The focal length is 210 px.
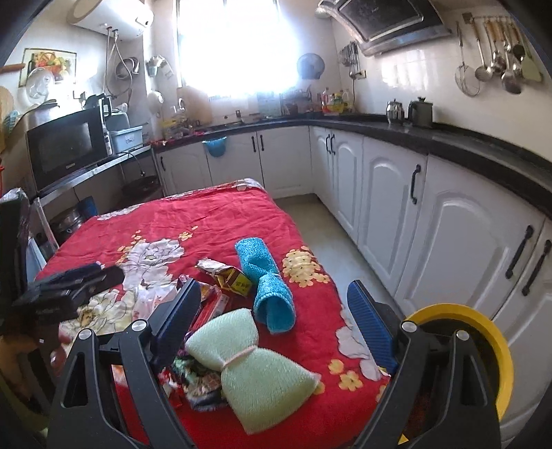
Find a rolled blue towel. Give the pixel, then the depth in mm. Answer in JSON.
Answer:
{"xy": [265, 279], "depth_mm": 253}

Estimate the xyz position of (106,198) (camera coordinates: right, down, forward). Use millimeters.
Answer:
(-1271, -219, 1226)

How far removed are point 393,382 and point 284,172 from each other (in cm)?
172.1

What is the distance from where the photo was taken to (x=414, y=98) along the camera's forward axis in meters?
0.92

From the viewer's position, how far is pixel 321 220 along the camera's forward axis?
1549mm

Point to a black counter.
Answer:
[483,145]

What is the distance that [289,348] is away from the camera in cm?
20.9

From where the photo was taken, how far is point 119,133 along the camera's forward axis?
3.303ft

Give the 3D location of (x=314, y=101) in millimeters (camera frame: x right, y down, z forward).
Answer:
(406, -1260, 1822)

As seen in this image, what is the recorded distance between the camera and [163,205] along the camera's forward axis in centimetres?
63.6

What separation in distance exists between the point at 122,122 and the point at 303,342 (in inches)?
72.23

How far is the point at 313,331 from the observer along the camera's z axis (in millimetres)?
223

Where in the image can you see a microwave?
[65,148]

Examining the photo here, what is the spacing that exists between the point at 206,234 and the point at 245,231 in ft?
0.29

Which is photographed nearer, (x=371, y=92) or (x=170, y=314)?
(x=170, y=314)

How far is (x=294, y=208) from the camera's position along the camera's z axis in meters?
1.78

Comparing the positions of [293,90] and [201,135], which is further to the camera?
[293,90]

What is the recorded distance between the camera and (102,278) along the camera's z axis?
4.91 inches

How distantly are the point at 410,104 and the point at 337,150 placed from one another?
52.7 centimetres

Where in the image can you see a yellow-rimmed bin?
(483, 331)

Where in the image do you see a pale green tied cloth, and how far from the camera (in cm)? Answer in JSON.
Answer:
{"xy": [252, 359], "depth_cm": 17.0}

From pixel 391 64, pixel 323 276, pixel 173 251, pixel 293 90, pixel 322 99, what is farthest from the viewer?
pixel 293 90
